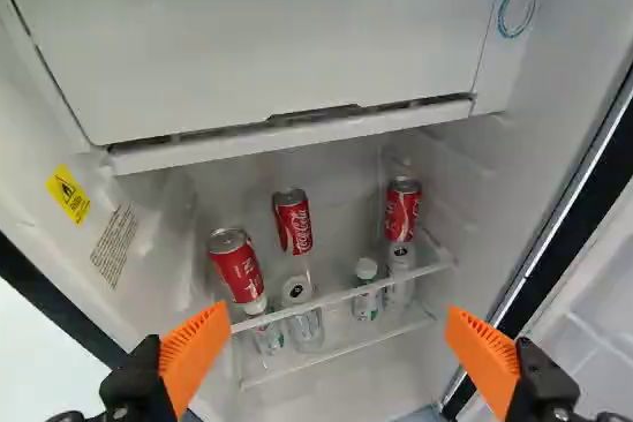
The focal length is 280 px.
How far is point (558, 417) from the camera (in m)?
0.10
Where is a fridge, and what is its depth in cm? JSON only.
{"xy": [147, 98], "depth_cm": 18.8}
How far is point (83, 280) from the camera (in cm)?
17.2
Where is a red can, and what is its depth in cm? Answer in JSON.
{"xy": [405, 190], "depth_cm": 43.9}
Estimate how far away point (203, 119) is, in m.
0.21
